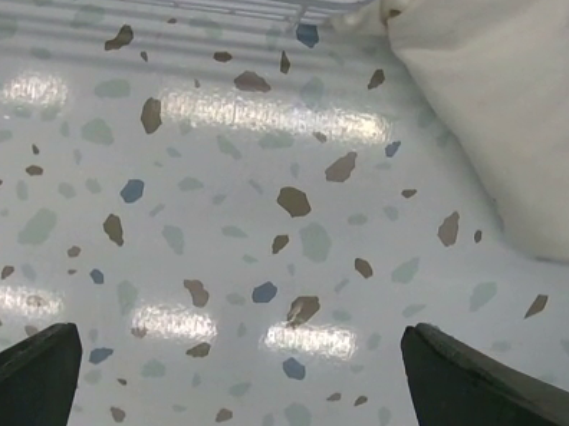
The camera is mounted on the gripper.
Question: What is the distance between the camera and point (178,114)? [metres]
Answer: The depth is 0.336 m.

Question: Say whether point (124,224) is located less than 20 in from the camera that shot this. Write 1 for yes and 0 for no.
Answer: 1

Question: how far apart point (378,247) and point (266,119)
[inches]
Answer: roughly 4.0 in

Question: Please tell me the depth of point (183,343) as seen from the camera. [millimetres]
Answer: 341 mm.

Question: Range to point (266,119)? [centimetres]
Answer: Somewhere near 33.9 cm.

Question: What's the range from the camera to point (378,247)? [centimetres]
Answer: Around 34.6 cm.

